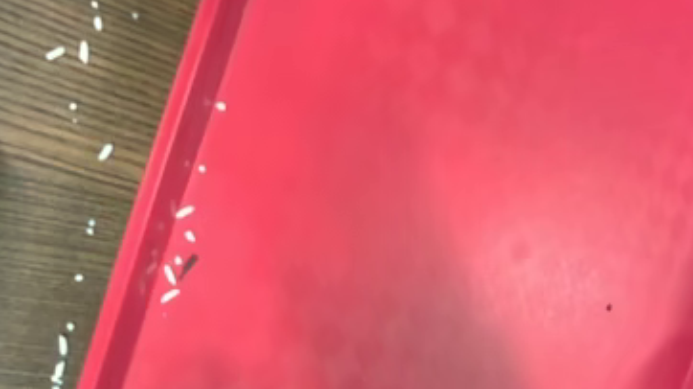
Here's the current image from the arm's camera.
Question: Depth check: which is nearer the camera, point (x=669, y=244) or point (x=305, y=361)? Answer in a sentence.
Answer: It's point (x=305, y=361).

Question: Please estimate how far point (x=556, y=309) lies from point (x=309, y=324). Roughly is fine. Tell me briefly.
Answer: Roughly 114 mm in a straight line.

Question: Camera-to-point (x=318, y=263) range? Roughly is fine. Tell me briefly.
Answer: About 218 mm from the camera.

